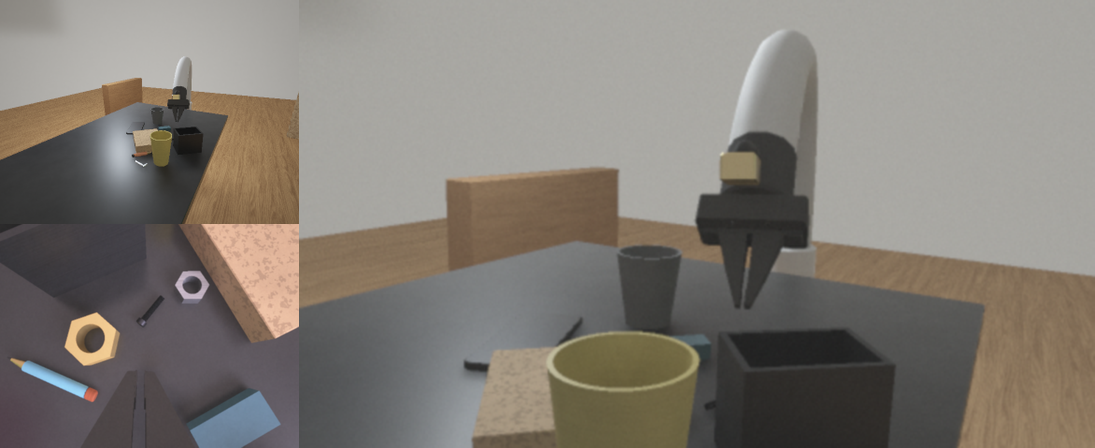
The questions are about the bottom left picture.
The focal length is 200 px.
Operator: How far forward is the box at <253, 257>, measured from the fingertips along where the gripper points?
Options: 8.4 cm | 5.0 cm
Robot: 8.4 cm
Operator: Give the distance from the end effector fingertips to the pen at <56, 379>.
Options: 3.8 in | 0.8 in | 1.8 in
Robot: 3.8 in
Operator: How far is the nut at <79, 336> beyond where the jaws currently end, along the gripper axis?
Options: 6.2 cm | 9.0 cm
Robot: 6.2 cm
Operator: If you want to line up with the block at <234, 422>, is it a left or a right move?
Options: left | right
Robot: right
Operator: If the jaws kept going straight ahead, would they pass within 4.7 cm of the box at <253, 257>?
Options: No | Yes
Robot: No
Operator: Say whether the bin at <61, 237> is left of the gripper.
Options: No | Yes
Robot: Yes
